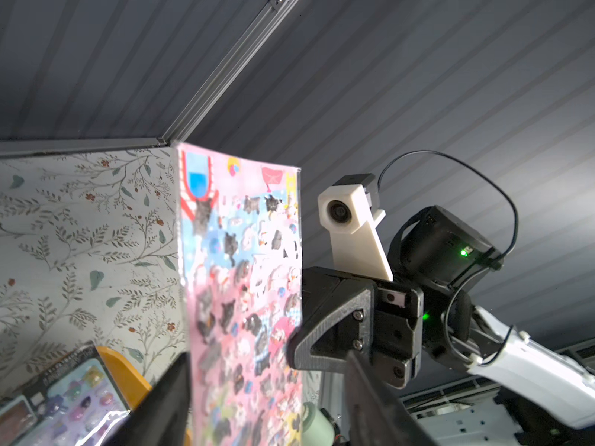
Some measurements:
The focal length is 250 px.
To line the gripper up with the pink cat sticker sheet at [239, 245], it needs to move 0.012 m to the left.
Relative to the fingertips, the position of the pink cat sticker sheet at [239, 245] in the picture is higher.
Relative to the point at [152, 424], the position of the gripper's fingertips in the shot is higher.
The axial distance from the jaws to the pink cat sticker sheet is 0.025 m.
